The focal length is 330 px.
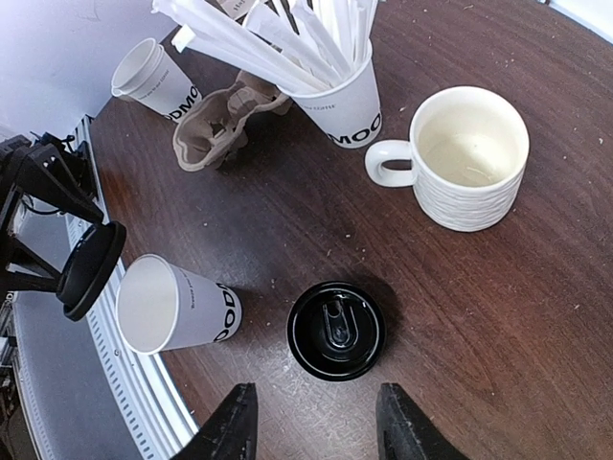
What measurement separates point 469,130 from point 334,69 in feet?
0.427

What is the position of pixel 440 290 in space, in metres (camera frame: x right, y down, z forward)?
(0.113, 0.056, 0.267)

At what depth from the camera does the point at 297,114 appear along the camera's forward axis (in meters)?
0.382

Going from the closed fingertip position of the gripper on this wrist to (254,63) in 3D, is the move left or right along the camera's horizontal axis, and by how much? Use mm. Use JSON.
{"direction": "left", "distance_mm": 42}

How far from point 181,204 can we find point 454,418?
15.83 inches

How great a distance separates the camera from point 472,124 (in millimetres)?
246

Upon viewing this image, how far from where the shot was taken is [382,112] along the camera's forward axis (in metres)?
0.338

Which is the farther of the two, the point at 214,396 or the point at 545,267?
the point at 214,396

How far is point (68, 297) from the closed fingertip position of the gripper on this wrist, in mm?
198

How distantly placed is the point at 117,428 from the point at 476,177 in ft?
1.845

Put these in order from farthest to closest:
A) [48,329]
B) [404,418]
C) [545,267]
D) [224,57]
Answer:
[48,329]
[545,267]
[224,57]
[404,418]

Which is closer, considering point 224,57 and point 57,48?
point 224,57

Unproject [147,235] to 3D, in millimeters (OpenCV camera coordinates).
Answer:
(-235, 11, 426)

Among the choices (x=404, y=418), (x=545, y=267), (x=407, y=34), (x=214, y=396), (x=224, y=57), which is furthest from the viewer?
(x=407, y=34)

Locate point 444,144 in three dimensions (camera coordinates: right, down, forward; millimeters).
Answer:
(123, -77, 276)

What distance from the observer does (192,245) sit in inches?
15.20

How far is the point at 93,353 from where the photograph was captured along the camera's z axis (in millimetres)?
411

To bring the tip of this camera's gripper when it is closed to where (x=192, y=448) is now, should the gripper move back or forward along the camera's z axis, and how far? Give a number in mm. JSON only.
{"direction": "back", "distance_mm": 35}

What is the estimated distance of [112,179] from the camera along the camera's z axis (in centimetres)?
50.8

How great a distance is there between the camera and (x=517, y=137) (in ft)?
0.663

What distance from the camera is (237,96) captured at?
369mm

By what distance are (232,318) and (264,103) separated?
0.252 meters

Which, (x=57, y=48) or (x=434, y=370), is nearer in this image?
(x=434, y=370)

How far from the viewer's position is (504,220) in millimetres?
260

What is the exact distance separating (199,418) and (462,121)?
1.342 feet

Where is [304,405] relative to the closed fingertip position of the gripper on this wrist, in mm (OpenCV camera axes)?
(-9, 117, 189)

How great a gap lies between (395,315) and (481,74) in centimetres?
27.9
